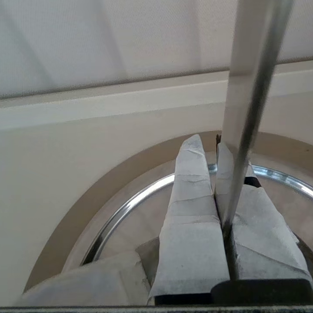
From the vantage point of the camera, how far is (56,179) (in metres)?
0.28

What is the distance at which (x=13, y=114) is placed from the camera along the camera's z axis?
1.064 feet

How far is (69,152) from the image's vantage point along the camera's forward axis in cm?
29.6

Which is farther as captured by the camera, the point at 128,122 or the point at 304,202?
the point at 128,122

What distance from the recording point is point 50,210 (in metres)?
0.26

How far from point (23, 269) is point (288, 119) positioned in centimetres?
27.3

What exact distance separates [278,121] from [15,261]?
26.8 centimetres

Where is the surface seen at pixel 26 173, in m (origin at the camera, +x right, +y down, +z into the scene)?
(-0.127, 0.016, 0.291)

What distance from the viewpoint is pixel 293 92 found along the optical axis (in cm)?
28.8

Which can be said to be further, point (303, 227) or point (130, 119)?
point (130, 119)

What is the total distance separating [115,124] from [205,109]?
96mm

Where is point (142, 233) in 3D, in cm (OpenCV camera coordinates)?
(-1.1, 6.3, 23.0)

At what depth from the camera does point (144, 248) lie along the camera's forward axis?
0.716 ft

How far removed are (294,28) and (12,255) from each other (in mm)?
333

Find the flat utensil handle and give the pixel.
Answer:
(253, 87)

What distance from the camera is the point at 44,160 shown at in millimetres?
295

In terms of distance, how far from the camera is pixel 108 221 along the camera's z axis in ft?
0.77
